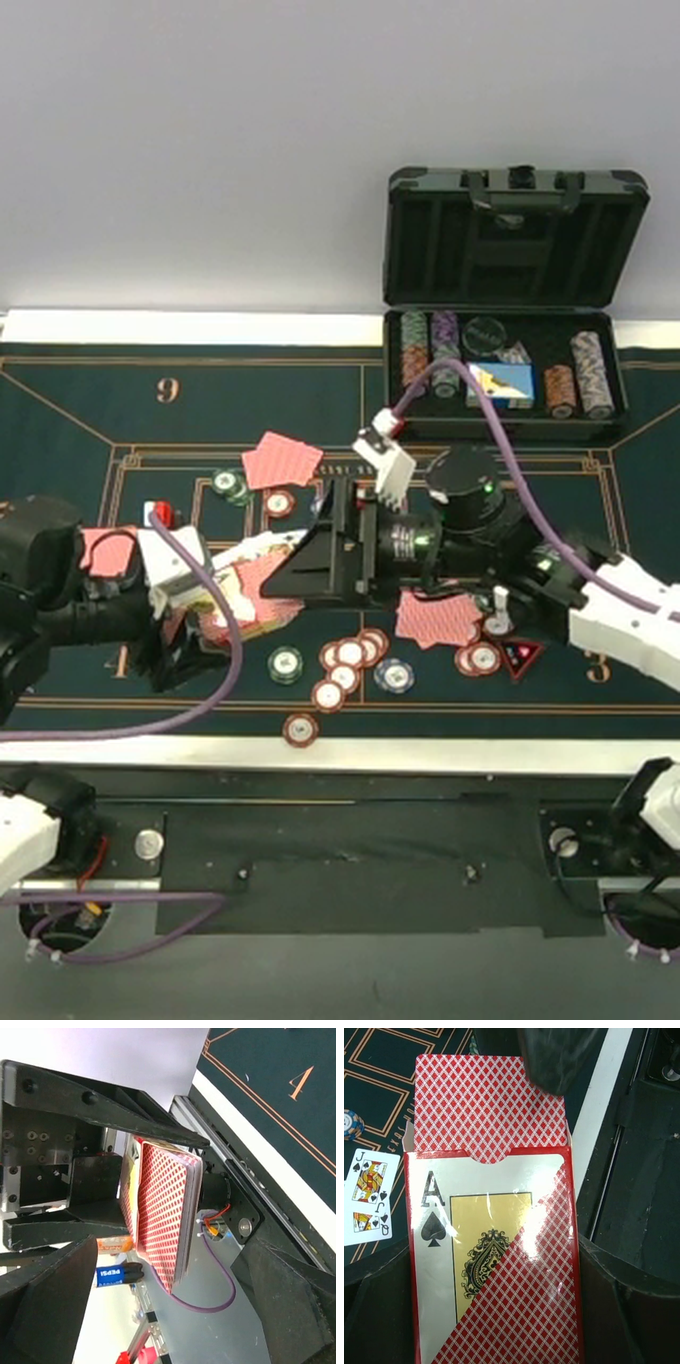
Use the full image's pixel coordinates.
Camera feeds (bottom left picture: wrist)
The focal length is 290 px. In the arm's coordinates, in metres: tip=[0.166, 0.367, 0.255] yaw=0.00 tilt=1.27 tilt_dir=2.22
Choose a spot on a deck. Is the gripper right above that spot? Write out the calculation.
Deck: at (165, 1213)
Spot straight below the gripper: (172, 1241)
Offset right in the picture ~ -0.001 m
Offset up in the picture ~ 0.014 m
Picture right, in the arm's axes = (cos(yaw), sin(yaw)) = (cos(0.00), sin(0.00)) = (1.000, 0.000)
Picture up, in the arm's axes = (-sin(yaw), cos(yaw)) = (0.000, 1.000)
Move = offset right * picture right + offset up * picture up = -0.001 * (1.000, 0.000) + 0.014 * (0.000, 1.000) = (-0.001, 0.014) m
Target = tip + move = (0.166, 0.367) + (-0.001, 0.014) = (0.165, 0.381) m
Length of the move = sqrt((-0.001)**2 + 0.014**2) = 0.014 m
Lined up (within 0.02 m)? 0.014 < 0.02, so yes
